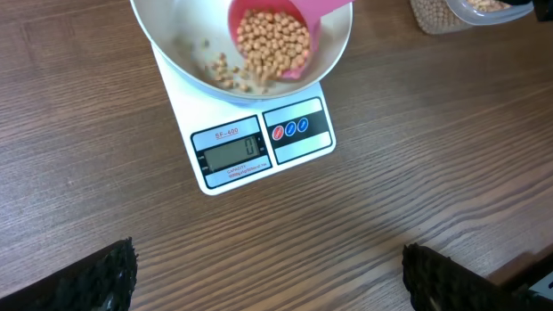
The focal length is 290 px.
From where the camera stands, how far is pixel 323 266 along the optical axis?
314 millimetres

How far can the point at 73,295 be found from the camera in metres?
0.068

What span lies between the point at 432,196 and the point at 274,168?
0.214 metres

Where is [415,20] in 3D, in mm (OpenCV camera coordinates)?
(187, -181, 386)

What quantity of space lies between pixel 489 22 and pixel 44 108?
1.553 ft

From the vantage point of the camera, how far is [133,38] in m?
0.283

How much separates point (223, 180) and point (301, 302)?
154 millimetres

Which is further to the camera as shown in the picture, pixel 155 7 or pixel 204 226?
pixel 204 226

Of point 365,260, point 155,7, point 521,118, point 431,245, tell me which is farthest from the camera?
point 521,118

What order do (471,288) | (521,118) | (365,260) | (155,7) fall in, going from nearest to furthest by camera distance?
(471,288) < (155,7) < (365,260) < (521,118)

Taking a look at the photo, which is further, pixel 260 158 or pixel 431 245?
pixel 431 245

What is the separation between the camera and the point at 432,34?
39.0cm

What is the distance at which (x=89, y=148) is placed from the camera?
0.863 feet

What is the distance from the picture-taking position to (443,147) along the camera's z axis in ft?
1.235

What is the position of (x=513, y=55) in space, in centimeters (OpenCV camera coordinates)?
(35.9, -15.1, 43.3)

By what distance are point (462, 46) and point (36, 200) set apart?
1.751 feet

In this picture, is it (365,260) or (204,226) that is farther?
(365,260)

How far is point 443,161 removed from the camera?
374 mm

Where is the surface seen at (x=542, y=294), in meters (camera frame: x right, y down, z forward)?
(0.332, 0.173, 0.357)

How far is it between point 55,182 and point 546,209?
613 millimetres

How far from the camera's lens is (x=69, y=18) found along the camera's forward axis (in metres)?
0.269

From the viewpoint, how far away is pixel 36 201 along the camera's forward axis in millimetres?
247

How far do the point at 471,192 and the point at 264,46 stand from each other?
1.078 feet
